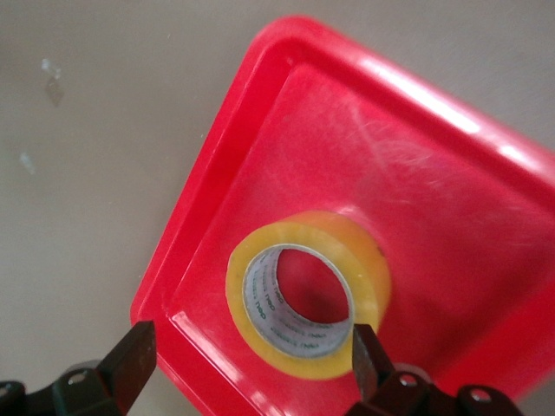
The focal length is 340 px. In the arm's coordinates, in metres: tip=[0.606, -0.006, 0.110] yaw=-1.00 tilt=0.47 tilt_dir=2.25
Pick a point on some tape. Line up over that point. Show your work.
Tape: pixel (305, 348)
Where the gripper would land: (328, 263)
Error right in the picture ≈ -0.004 m
Error up in the picture ≈ -0.053 m
Picture right, in the arm's axes = (cos(yaw), sin(yaw)) = (cos(-1.00), sin(-1.00)) = (0.540, -0.841)
Picture up, in the arm's axes = (-sin(yaw), cos(yaw)) = (0.841, 0.540)
Move = error right * picture right + error up * picture up = -0.004 * (0.540, -0.841) + (-0.053) * (0.841, 0.540) = (-0.047, -0.025) m
Target = tip + move = (0.606, -0.006) + (-0.047, -0.025) = (0.559, -0.031) m
Length of the move = sqrt((-0.047)^2 + (-0.025)^2) = 0.053 m
Already lined up (within 0.02 m)? 0.053 >= 0.02, so no
